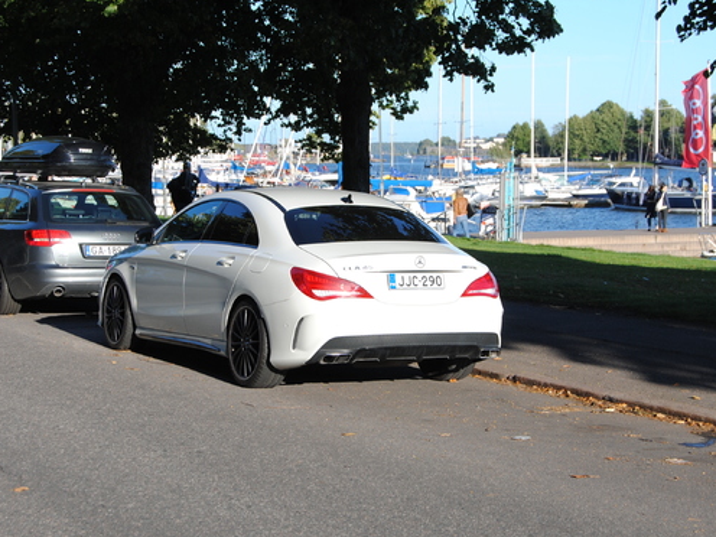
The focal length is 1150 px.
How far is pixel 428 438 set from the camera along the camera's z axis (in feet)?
25.0

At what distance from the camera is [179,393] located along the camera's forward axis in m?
9.15

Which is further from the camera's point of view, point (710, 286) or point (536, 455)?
point (710, 286)

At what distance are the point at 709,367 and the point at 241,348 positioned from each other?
13.7 feet

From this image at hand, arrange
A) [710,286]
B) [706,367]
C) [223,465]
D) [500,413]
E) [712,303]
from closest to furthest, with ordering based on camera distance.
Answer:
[223,465] → [500,413] → [706,367] → [712,303] → [710,286]

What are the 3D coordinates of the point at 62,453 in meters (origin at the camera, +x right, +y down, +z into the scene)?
(-1.78, 1.12, 6.95)

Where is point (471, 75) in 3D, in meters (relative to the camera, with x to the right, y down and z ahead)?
(2.12, -3.61, 21.68)

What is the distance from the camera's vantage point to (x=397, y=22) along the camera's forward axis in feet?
60.9

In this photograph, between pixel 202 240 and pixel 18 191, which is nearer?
pixel 202 240

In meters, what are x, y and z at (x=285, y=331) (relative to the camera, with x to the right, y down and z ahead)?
(-0.55, 0.48, 8.76)

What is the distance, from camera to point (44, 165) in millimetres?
20446

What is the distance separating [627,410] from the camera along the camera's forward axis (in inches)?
348

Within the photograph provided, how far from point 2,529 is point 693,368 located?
666 cm

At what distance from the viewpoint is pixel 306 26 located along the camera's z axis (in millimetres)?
17839

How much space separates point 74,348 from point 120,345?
57cm

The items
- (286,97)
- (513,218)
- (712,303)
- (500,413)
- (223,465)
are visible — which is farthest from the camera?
(513,218)

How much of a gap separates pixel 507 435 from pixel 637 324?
5616mm

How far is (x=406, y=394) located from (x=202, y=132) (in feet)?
95.3

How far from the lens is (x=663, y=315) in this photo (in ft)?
44.1

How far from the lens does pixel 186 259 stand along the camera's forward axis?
10.3m

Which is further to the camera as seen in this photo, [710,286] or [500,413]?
[710,286]

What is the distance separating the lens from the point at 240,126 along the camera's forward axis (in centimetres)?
3204

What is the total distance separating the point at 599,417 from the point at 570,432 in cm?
69
